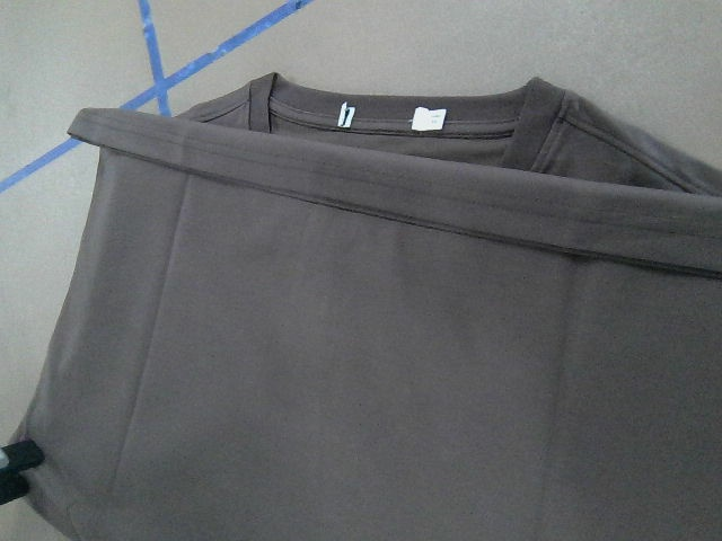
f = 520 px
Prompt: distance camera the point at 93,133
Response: 41.5 cm

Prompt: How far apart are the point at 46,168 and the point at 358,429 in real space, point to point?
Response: 34.4 cm

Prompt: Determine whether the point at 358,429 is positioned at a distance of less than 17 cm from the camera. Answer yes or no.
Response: no

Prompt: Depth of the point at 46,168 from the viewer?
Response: 43.3 cm

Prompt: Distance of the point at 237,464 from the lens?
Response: 32.1 cm

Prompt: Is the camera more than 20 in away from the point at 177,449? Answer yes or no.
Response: no

